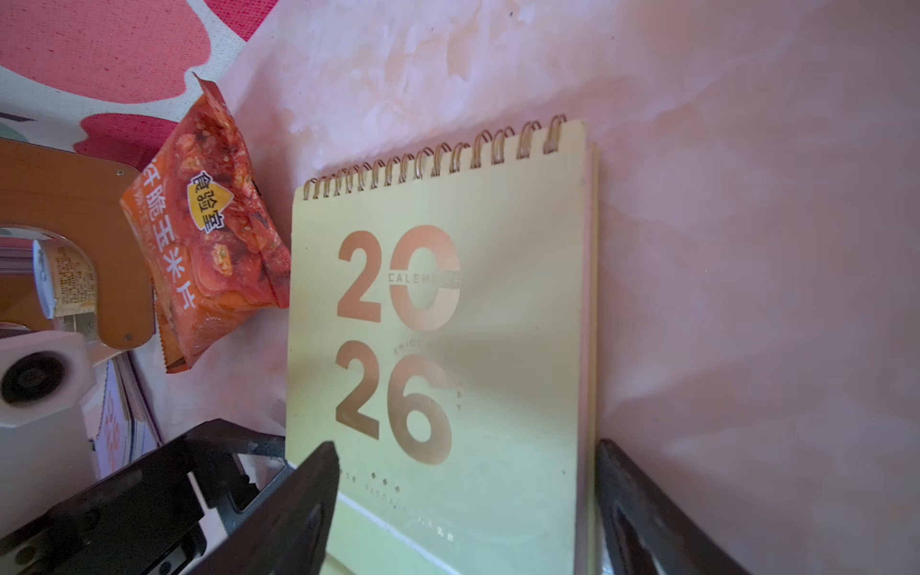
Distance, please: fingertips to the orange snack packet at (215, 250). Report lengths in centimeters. Approx. 16.3 cm.
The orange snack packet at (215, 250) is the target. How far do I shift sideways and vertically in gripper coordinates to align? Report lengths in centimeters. Left by 13.1 cm, up by 2.5 cm.
